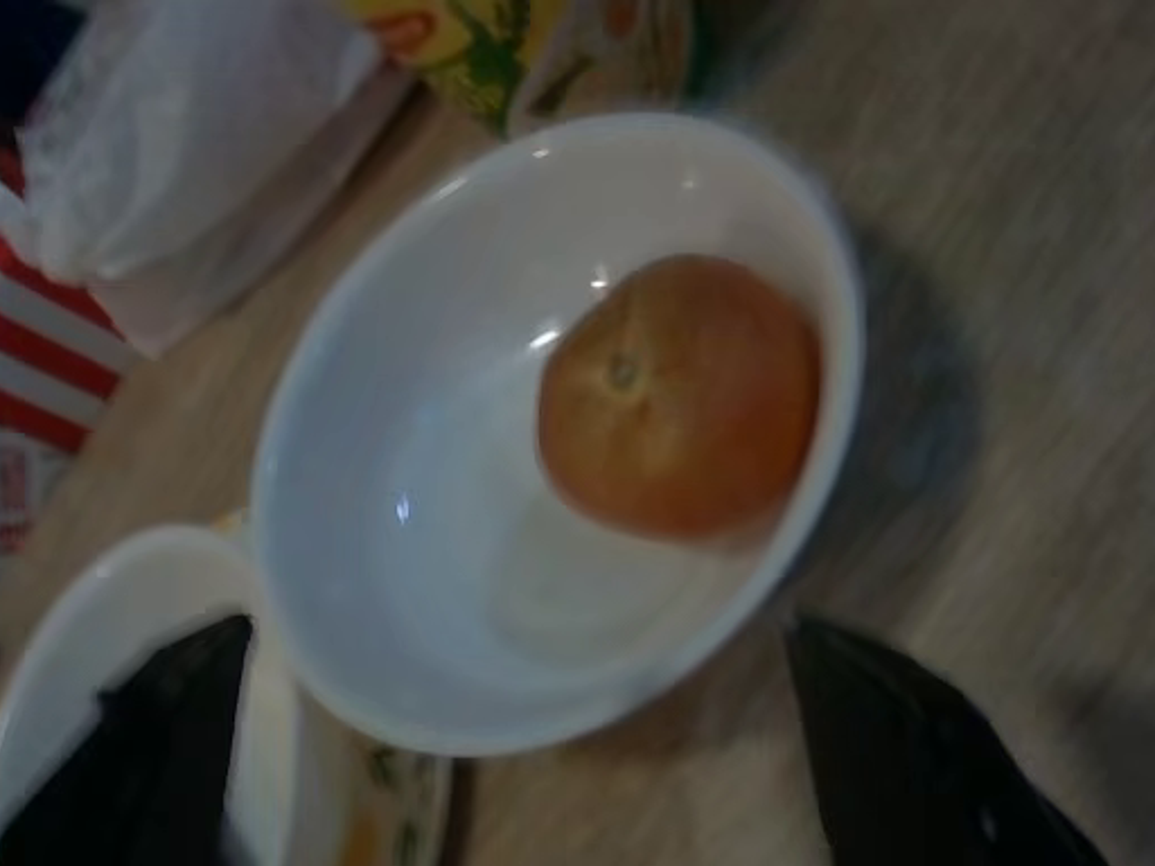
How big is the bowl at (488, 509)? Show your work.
Actual size: about 15.0 cm
Endpoints: (320, 697), (796, 168)
Apparent size = sqrt((796 - 320)^2 + (697 - 168)^2) = 712 px
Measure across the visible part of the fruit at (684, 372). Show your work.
Actual size: about 5.9 cm
Endpoints: (648, 538), (710, 259)
Apparent size = sqrt((710 - 648)^2 + (538 - 259)^2) = 286 px
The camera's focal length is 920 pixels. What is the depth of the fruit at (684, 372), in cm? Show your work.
Distance from the camera = focal length * actual size / apparent size = 920 * 5.9 / 286 = 19.0 cm
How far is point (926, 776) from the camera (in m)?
0.077
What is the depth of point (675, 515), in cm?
18.7
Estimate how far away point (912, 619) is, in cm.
18.5
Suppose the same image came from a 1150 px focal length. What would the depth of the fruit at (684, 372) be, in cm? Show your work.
Distance from the camera = focal length * actual size / apparent size = 1150 * 5.9 / 286 = 23.7 cm
